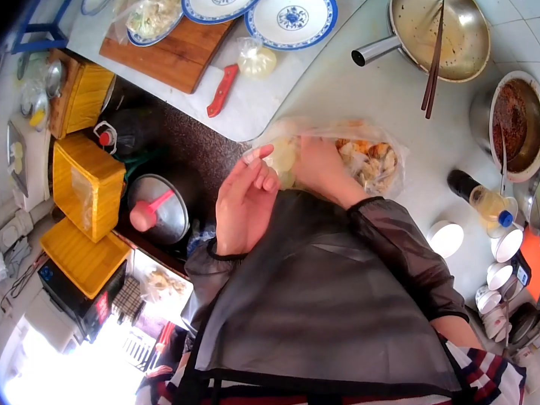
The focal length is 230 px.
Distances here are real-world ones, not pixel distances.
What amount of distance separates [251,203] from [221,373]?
20.4cm

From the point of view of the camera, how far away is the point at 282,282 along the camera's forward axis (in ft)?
0.73

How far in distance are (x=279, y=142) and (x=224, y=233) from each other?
0.20 m

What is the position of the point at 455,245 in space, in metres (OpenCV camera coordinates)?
(0.506, 0.117, 0.478)

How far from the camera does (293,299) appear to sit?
0.20 metres

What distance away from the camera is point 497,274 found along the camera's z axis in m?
0.49

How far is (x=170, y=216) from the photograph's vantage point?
3.670ft

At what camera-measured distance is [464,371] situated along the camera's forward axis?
0.363 feet

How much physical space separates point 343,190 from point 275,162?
5.31 inches

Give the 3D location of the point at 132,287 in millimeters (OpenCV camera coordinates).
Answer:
(-800, 451, 1076)

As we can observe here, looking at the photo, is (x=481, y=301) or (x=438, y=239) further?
(x=481, y=301)

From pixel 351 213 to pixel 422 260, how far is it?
12.5 cm

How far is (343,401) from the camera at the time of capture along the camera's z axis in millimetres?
124

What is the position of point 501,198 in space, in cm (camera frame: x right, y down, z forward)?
(46.7, -1.7, 29.4)

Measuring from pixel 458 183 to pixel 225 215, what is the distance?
0.51 meters

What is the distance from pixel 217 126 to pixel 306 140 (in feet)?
0.72

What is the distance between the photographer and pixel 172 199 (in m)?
1.09

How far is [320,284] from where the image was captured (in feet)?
0.70

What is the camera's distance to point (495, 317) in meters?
0.49
